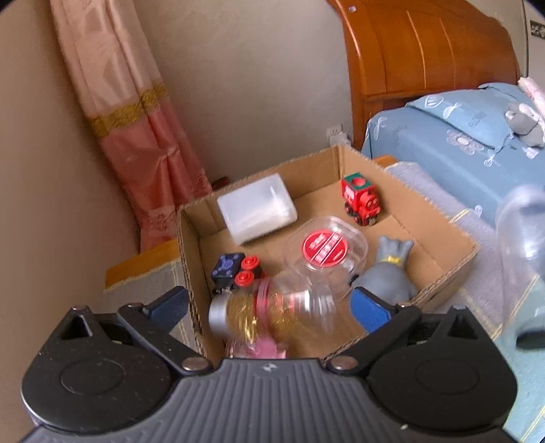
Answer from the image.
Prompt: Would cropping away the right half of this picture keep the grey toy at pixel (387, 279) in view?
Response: No.

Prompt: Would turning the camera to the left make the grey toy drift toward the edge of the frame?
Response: Yes.

